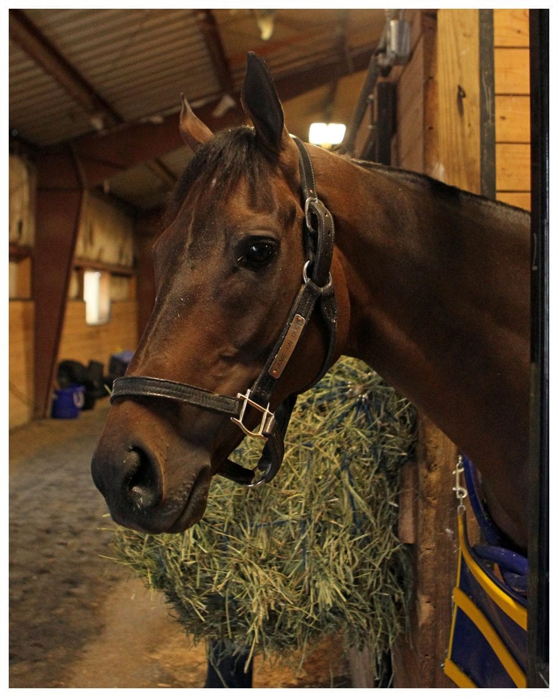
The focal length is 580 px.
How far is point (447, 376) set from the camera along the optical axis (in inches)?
51.2

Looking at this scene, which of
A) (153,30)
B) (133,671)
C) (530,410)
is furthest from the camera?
(153,30)

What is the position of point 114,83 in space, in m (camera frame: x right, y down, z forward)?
(-1.91, -3.07, 6.70)

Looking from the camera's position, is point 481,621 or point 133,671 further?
point 133,671

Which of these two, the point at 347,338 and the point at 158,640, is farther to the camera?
the point at 158,640

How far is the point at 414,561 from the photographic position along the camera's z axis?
1803 mm

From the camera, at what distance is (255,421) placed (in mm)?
1156

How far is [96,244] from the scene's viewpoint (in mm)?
11094

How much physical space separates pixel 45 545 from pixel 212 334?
11.9 ft

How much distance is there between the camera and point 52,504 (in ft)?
15.9

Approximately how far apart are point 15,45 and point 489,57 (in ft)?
16.4

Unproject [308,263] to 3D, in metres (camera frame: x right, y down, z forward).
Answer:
(0.06, -0.17, 1.17)

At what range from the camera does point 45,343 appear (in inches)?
324

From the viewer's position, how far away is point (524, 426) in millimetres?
1266

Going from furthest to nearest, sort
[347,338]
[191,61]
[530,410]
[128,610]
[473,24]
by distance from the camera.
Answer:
[191,61] → [128,610] → [473,24] → [347,338] → [530,410]

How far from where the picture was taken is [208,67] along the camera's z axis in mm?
6938

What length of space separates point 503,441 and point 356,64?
7.01m

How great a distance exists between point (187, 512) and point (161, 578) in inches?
46.5

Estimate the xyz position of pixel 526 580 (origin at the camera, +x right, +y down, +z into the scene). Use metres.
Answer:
(0.50, 0.47, 1.16)

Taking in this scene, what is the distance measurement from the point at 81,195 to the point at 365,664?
7600mm

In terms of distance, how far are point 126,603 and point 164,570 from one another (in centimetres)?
163

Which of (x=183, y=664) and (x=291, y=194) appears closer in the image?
(x=291, y=194)

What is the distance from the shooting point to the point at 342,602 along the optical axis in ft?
5.91
